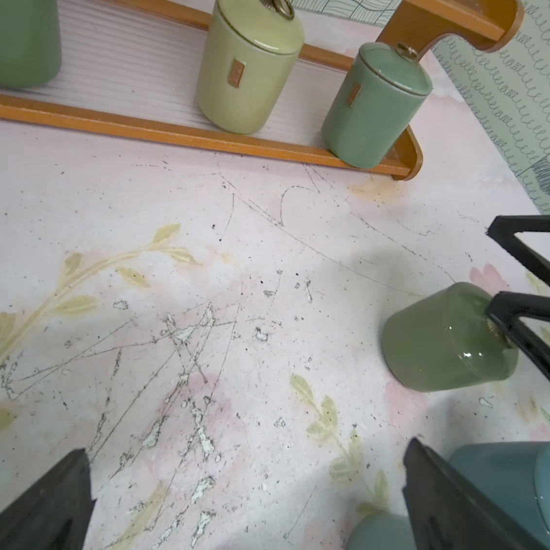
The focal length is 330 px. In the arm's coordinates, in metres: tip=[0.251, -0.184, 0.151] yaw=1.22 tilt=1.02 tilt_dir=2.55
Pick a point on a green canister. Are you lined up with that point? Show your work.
Green canister: pixel (2, 35)
Where the gripper would land if lowered vertically: (172, 472)
Error right in the image ~ -0.151 m
Error up in the image ~ 0.242 m
Image right, in the arm's axes = (cos(yaw), sin(yaw)) = (cos(1.22), sin(1.22)) = (0.344, 0.939)
Image up, in the arm's axes = (-sin(yaw), cos(yaw)) = (-0.939, 0.344)
Move = error right * image right + error up * image up = -0.151 * (0.344, 0.939) + 0.242 * (-0.939, 0.344) = (-0.279, -0.059) m
New position = tip + move = (0.251, -0.184) + (-0.279, -0.059) = (-0.028, -0.243) m
Distance to move = sqrt((-0.279)**2 + (-0.059)**2) = 0.285 m
Lined up (within 0.02 m)? 0.285 >= 0.02, so no
